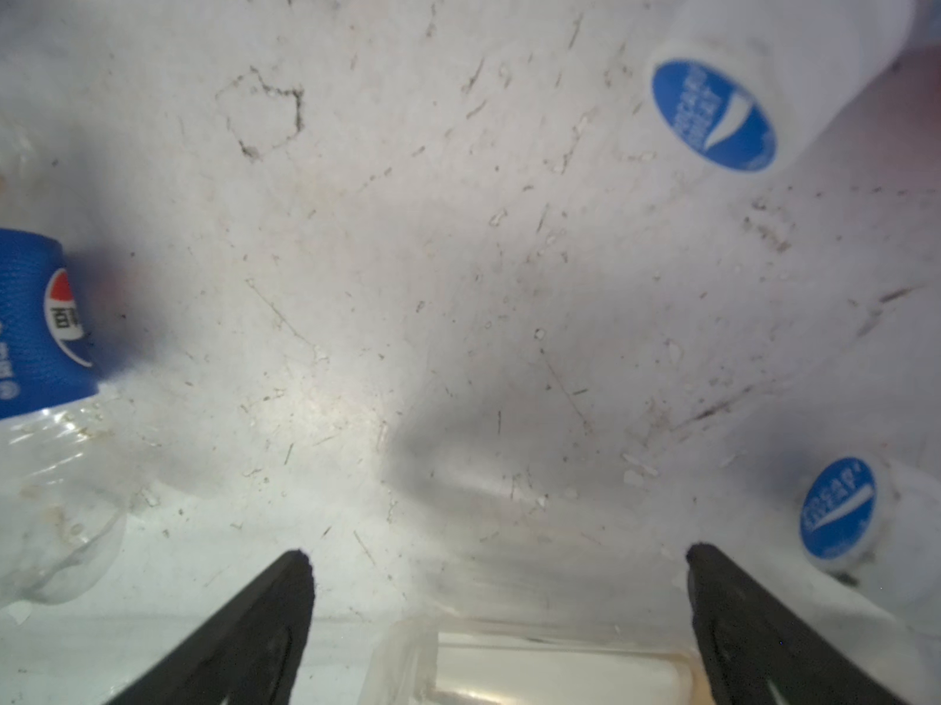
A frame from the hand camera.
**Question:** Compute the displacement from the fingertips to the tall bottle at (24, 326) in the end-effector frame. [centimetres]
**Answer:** Left 11.6 cm, up 4.8 cm, forward 2.5 cm.

